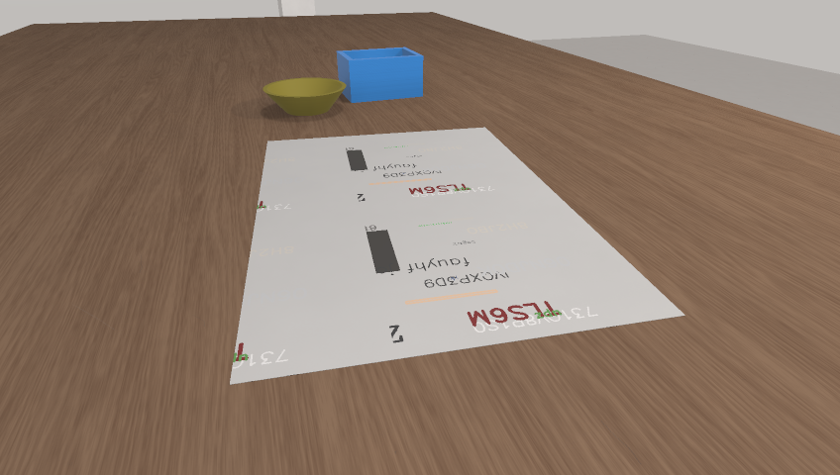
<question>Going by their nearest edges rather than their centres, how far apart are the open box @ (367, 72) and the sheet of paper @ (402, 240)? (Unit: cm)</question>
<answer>11.6</answer>
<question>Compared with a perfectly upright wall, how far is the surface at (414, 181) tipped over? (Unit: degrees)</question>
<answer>90</answer>
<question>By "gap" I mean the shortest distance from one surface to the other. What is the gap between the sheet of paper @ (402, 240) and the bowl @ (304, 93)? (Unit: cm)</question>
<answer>5.9</answer>
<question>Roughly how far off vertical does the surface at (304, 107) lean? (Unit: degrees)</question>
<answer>40</answer>
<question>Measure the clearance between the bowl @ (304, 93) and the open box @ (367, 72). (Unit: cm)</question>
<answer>0.9</answer>
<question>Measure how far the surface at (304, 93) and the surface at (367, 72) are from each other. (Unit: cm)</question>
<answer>7.6</answer>
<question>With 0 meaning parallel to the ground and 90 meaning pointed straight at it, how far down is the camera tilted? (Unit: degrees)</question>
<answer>31</answer>
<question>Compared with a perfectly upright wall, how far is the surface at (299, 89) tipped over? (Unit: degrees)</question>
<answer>39</answer>
